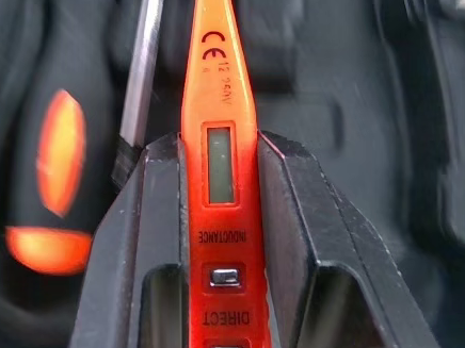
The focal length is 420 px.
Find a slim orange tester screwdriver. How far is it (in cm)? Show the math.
Location: (211, 114)
Opposite edges: (180, 136), (257, 134)
Span in the image = √((257 - 180)² + (136 - 134)²) = 77 px
Real span ≈ 1.7 cm
Depth = focal length · real span / span in the image = 420 · 1.7 / 77 = 9.3 cm
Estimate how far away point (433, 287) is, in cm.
11.0
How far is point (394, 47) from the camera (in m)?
0.133
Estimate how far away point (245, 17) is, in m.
0.123
